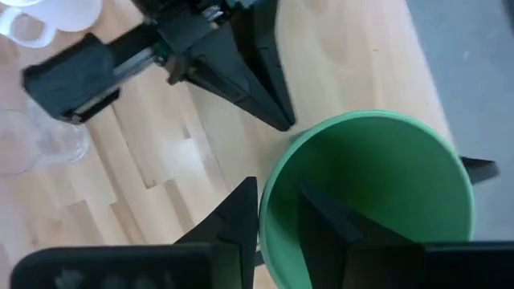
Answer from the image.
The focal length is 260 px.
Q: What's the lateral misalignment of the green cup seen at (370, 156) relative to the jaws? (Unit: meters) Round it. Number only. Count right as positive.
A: 0.05
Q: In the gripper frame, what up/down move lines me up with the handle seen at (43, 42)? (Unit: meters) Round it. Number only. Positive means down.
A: -0.06
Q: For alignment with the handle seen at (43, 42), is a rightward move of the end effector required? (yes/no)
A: No
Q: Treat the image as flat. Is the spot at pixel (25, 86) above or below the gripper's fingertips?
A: Above
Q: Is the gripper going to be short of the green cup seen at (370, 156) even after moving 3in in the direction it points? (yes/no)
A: No
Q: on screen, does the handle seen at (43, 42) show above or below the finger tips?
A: Above
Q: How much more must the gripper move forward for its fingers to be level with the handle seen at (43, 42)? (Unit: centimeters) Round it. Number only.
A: 28
